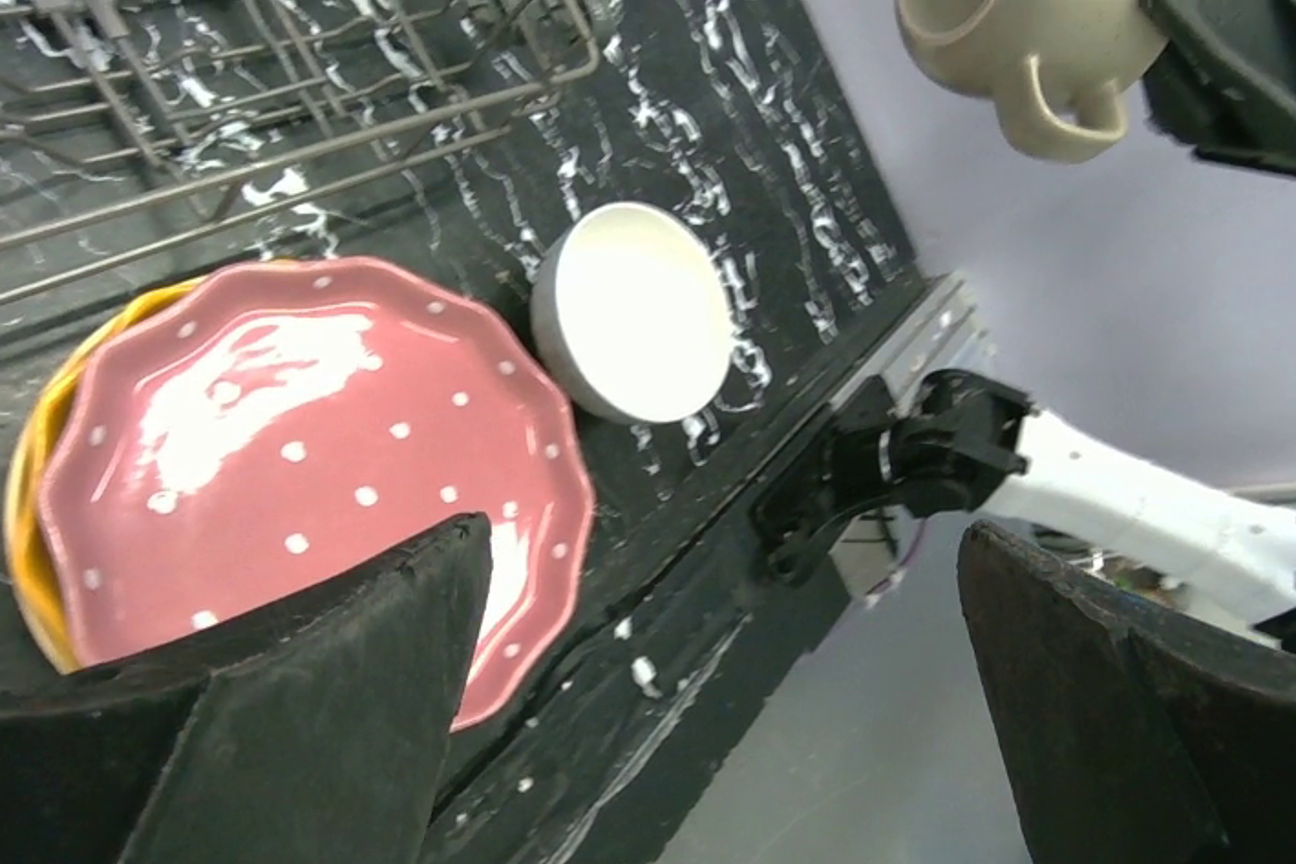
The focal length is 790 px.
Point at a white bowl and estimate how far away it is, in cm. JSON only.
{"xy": [631, 313], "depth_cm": 41.6}
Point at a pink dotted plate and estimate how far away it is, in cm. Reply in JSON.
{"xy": [324, 408], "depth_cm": 31.2}
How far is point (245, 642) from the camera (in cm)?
8.5
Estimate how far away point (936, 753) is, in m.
0.65
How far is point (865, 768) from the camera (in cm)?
58.6
